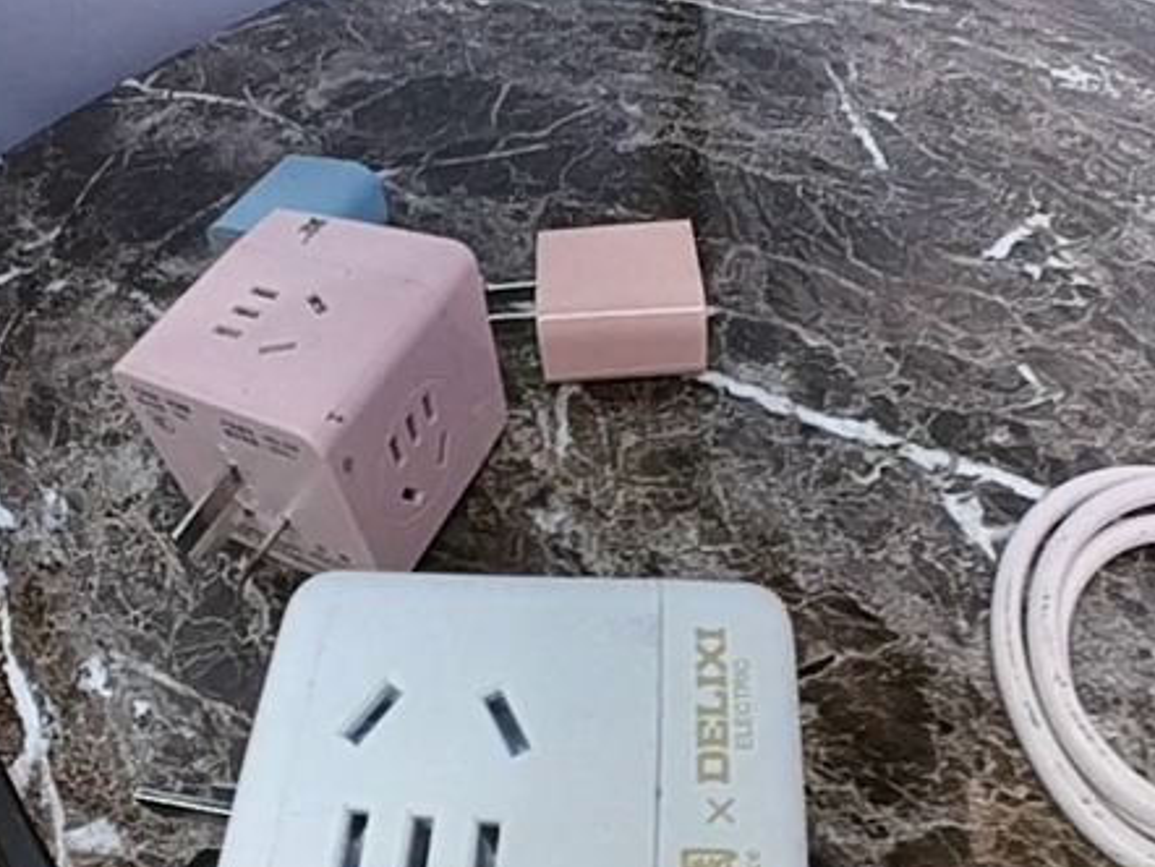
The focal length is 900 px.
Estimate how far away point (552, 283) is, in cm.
22.2
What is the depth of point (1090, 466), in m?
0.194
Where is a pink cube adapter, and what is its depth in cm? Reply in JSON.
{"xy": [309, 379], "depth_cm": 16.3}
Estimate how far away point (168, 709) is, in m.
0.188
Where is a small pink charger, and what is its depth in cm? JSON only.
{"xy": [623, 301], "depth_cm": 21.5}
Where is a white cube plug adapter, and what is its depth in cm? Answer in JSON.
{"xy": [508, 813], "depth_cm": 8.0}
